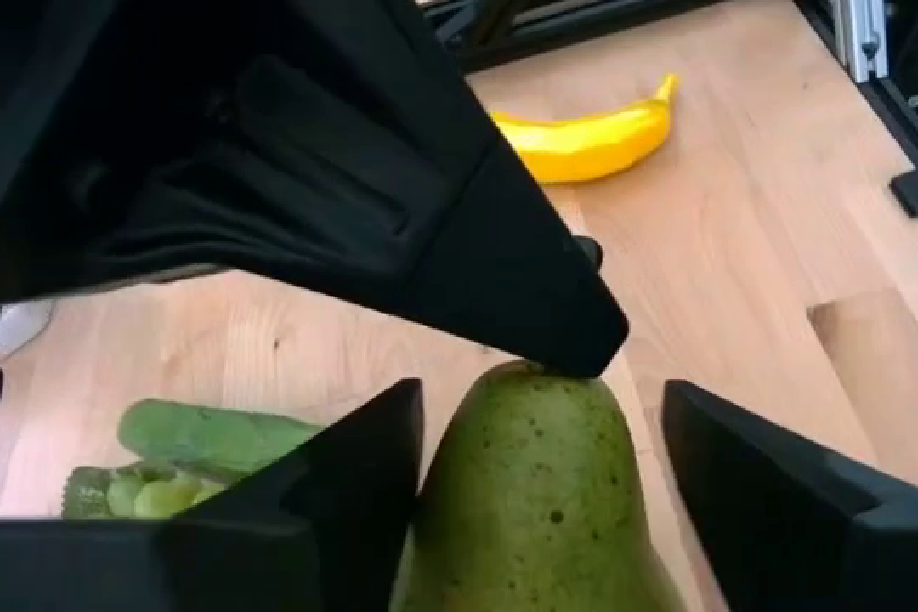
In a camera coordinate system whose z axis points into the scene, would the green pear at (532, 543) sit at a lower z than the fruit at (577, 150)?
(A) no
(B) yes
=> B
Is it correct to say that the fruit at (577, 150) sits farther from the camera than the green pear at (532, 543)?
(A) yes
(B) no
=> A
